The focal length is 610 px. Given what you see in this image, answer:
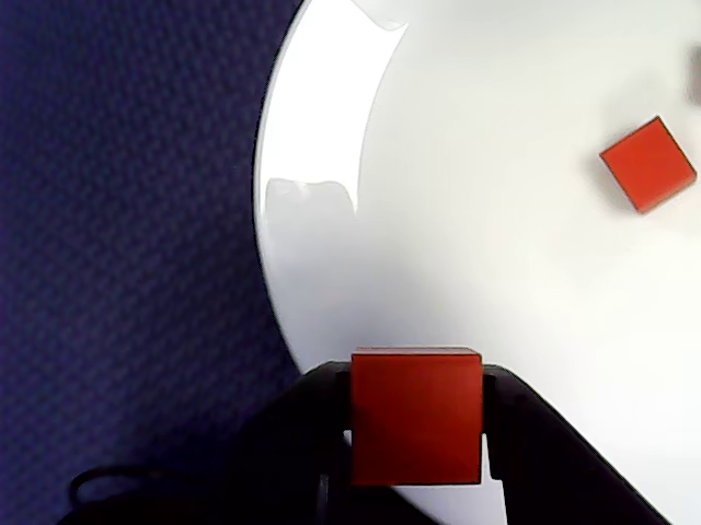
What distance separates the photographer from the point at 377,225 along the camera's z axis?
19.9 cm

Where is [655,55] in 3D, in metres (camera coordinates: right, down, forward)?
(0.089, -0.069, 0.176)

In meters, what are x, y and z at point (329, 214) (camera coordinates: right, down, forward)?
(-0.022, -0.015, 0.200)

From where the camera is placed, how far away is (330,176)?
0.199m

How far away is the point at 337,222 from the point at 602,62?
106mm

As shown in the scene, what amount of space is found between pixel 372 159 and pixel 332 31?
0.047 meters

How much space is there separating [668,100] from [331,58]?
4.57 inches

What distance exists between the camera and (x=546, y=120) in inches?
7.43

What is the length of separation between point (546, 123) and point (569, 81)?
17 millimetres

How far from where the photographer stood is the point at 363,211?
0.199 meters

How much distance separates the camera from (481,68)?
0.189m

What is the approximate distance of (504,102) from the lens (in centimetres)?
19.0

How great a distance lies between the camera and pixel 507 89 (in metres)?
0.189

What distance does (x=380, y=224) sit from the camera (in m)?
0.199

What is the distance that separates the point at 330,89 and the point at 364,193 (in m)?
0.037

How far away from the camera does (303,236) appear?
0.200m

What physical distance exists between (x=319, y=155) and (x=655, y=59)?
0.121 metres

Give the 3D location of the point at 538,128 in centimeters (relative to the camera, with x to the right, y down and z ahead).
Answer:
(4.7, -4.3, 19.0)
